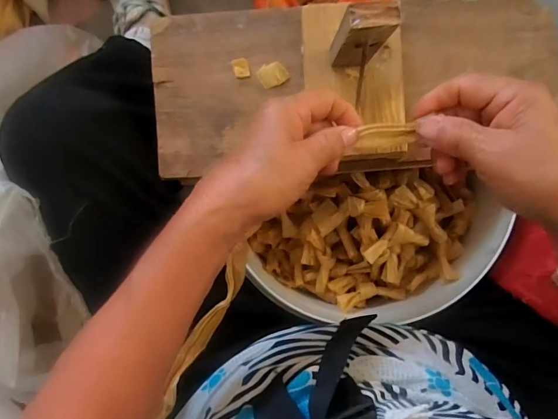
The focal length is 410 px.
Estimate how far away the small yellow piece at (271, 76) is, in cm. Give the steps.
Opposite edges: (258, 79), (287, 70)
Real size ≈ 2.9 cm
Size in the image = √((287 - 258)² + (79 - 70)²) = 30 px
Distance from the camera = focal length × real size / size in the image = 410 × 2.9 / 30 = 39.6 cm
